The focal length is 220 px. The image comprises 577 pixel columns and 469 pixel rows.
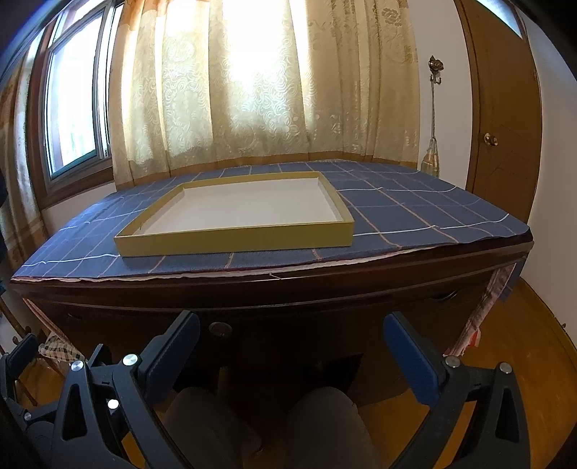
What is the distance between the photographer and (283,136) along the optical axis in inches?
25.55

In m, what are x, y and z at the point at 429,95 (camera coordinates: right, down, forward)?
(0.538, -0.599, 0.581)

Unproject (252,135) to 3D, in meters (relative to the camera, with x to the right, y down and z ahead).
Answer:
(-0.123, -0.363, 0.642)

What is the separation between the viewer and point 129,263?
228 millimetres

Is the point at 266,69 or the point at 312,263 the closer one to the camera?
the point at 312,263

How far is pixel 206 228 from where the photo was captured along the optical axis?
0.30 meters

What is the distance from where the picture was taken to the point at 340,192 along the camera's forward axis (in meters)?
0.41

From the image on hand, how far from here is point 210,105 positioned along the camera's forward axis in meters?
0.56

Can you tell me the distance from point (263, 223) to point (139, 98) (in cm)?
69.9

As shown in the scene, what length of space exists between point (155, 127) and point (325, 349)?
0.80 meters

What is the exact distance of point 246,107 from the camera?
0.58 m

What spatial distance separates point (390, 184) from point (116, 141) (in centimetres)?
91.4

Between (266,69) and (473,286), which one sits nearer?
(473,286)

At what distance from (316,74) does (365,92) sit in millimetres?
173

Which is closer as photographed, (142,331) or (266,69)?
(142,331)

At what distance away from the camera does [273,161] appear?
2.285ft

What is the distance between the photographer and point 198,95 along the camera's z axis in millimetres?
534
